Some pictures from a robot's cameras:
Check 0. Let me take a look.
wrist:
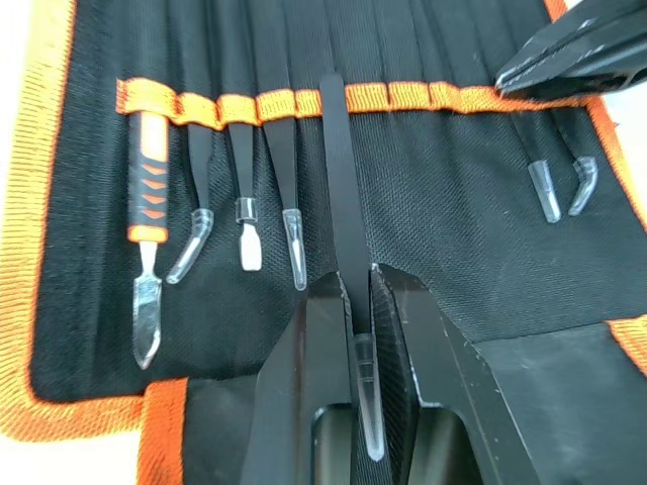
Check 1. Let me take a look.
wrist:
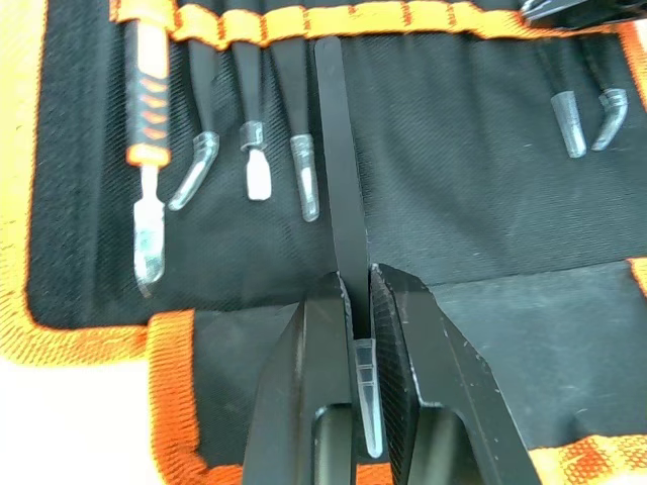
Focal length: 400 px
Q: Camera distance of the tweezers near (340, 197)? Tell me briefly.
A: Estimated at 0.107 m.
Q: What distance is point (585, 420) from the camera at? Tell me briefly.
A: Close to 0.118 m.
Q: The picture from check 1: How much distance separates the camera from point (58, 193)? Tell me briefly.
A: Depth: 0.107 m.
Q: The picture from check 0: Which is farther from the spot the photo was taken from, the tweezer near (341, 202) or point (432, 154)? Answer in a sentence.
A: Point (432, 154), it's more distant.
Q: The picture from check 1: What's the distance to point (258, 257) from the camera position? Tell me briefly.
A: Roughly 0.118 m.
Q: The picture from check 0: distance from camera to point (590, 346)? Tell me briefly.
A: 0.128 m, roughly.
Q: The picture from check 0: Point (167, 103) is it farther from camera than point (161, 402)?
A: yes
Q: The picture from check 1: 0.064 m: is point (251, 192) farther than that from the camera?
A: yes
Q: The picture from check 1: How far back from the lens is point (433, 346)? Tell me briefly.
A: Looks like 0.066 m.
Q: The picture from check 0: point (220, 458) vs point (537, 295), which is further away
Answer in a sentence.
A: Point (537, 295) is further away.
